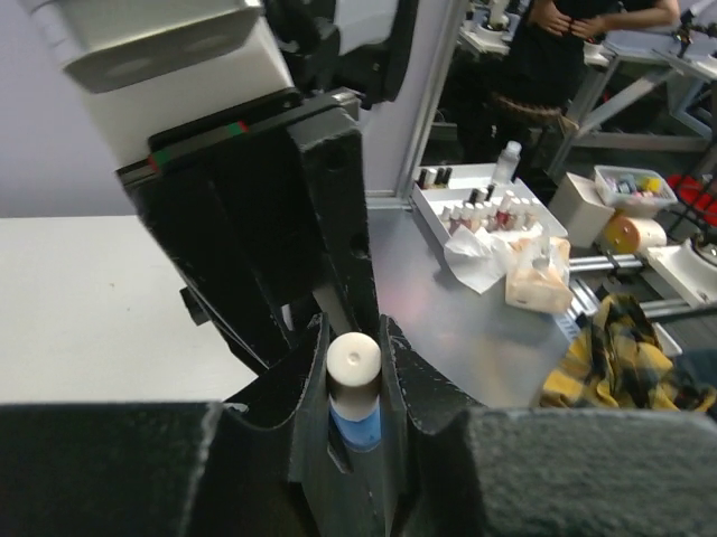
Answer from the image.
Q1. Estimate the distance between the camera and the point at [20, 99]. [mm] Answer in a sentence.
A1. The image puts the point at [20, 99] at a depth of 647 mm.

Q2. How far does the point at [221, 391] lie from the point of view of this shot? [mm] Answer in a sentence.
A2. The distance from the camera to the point at [221, 391] is 571 mm.

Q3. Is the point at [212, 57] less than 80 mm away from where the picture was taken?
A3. No

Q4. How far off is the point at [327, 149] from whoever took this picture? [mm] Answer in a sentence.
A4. Measured from the camera, the point at [327, 149] is 136 mm away.

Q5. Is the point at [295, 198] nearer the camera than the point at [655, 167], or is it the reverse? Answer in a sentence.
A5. Of the point at [655, 167] and the point at [295, 198], the one nearer the lens is the point at [295, 198].

